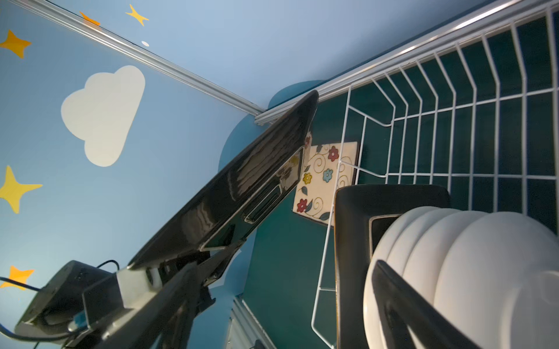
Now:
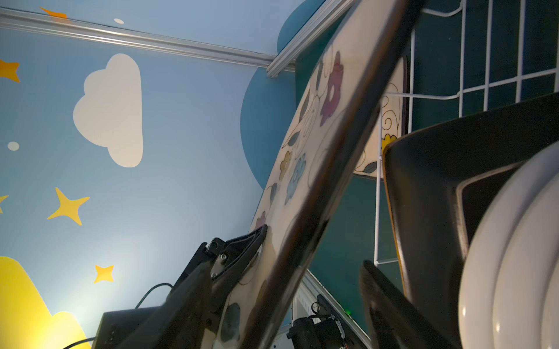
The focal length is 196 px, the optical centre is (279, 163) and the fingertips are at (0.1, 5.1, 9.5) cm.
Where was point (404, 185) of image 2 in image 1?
[344, 214]
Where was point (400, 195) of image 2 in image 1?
[341, 221]
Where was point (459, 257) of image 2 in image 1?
[367, 263]
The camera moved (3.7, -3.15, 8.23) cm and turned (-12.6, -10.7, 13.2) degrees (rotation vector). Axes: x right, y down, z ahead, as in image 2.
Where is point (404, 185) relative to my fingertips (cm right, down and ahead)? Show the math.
In image 1: (344, 214)
Lens distortion: small, but non-square pixels can throw off triangulation
Depth ≈ 13.2 cm
Right of the camera = (x - centre x) · depth / focal length = (404 - 279) · 13.2 / 196 = 8.4 cm
Down from the camera = (y - centre y) · depth / focal length = (185 - 163) · 13.2 / 196 = 1.5 cm
From the fingertips = (right, down, depth) - fingertips = (8.4, 1.5, 13.2) - (0.1, 5.1, 9.5) = (8.3, -3.6, 3.7) cm
Between the fingers? no
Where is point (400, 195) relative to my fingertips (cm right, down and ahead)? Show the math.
In image 1: (341, 221)
Lens distortion: small, but non-square pixels can throw off triangulation
Depth ≈ 13.4 cm
Right of the camera = (x - centre x) · depth / focal length = (400 - 279) · 13.4 / 196 = 8.3 cm
Down from the camera = (y - centre y) · depth / focal length = (195 - 163) · 13.4 / 196 = 2.2 cm
From the fingertips = (right, down, depth) - fingertips = (8.3, 2.2, 13.4) - (0.1, 5.1, 9.5) = (8.2, -2.9, 3.9) cm
Between the fingers? no
